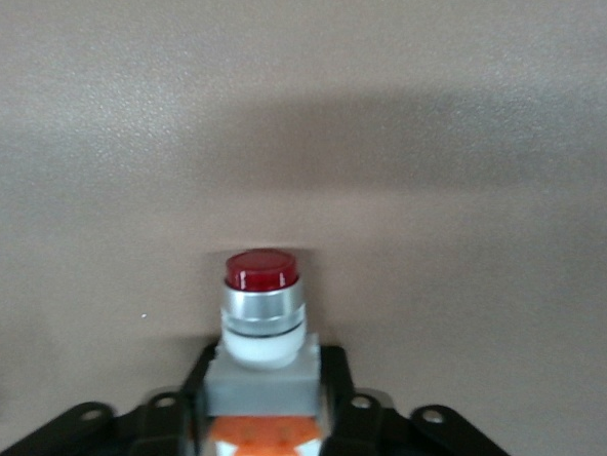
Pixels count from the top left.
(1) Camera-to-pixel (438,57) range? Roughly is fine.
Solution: 13 cm
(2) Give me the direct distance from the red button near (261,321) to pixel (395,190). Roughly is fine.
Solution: 6 cm
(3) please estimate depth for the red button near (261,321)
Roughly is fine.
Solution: 13 cm
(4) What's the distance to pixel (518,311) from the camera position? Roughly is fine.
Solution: 15 cm
